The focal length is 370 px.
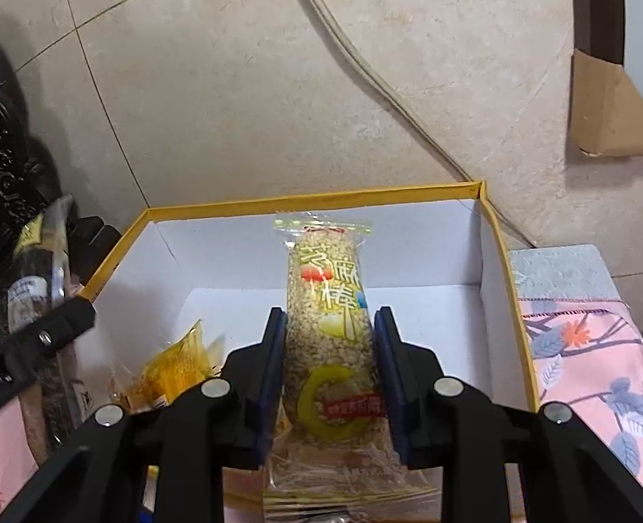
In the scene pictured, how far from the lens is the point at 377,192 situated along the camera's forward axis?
278mm

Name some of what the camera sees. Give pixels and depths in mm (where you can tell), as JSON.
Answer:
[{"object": "white cord", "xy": [338, 32]}, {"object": "clear wrapper", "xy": [329, 307]}, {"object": "box", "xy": [314, 198], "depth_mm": 293}]

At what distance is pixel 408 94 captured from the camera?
280 mm

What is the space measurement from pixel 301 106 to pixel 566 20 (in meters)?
0.25

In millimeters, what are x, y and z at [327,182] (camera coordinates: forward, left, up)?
(356, -6, 78)

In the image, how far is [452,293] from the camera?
1.082 feet

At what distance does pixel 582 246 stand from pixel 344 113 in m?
0.30

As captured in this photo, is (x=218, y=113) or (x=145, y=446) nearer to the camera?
(x=145, y=446)

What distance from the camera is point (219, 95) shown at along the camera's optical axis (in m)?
0.31

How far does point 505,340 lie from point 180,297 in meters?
0.33

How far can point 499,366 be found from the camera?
22.6 centimetres

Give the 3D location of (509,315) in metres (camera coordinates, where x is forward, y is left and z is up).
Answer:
(0.192, -0.108, -0.033)

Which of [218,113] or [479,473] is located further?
[218,113]

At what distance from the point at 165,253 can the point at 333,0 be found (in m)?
0.30

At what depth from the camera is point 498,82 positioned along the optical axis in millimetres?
254

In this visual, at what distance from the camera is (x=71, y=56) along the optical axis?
291 millimetres

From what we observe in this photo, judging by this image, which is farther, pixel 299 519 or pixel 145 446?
pixel 299 519

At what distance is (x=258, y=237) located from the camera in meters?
0.34
